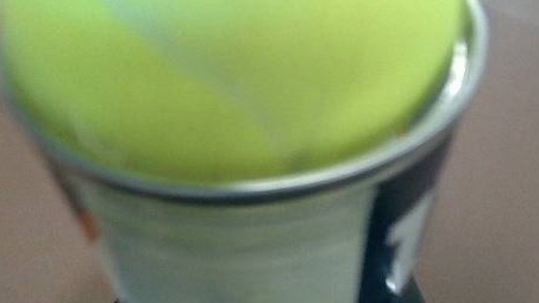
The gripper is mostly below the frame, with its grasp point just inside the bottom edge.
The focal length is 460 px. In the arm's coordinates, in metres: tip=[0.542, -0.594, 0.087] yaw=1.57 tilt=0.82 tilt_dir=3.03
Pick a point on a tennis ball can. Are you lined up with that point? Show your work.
Tennis ball can: pixel (267, 277)
Where the gripper would land if lowered vertically: (275, 301)
Gap right in the picture ≈ -0.004 m
Gap up in the picture ≈ -0.022 m, ignoring height (the point only appears above the landing spot because of the viewpoint)
Picture right, in the arm's axes = (cos(yaw), sin(yaw)) = (cos(1.57), sin(1.57)) = (0.001, 1.000)
Picture up, in the arm's axes = (-sin(yaw), cos(yaw)) = (-1.000, 0.001)
Move = gap right × picture right + gap up × picture up = -0.004 × (0.001, 1.000) + (-0.022) × (-1.000, 0.001) = (0.022, -0.004) m
New position = tip + move = (0.542, -0.594) + (0.022, -0.004) = (0.564, -0.598) m
Distance to move = √(0.022² + (-0.004)²) = 0.022 m
Lined up (within 0.02 m)? 0.022 ≥ 0.02, so no
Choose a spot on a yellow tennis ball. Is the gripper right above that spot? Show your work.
Yellow tennis ball: pixel (230, 4)
Where the gripper would land if lowered vertically: (275, 301)
Gap right in the picture ≈ -0.018 m
Gap up in the picture ≈ 0.054 m
Picture right, in the arm's axes = (cos(yaw), sin(yaw)) = (cos(1.57), sin(1.57)) = (0.001, 1.000)
Picture up, in the arm's axes = (-sin(yaw), cos(yaw)) = (-1.000, 0.001)
Move = gap right × picture right + gap up × picture up = -0.018 × (0.001, 1.000) + 0.054 × (-1.000, 0.001) = (-0.054, -0.018) m
New position = tip + move = (0.542, -0.594) + (-0.054, -0.018) = (0.488, -0.612) m
Distance to move = √((-0.054)² + (-0.018)²) = 0.057 m
Lined up (within 0.02 m)? 0.057 ≥ 0.02, so no
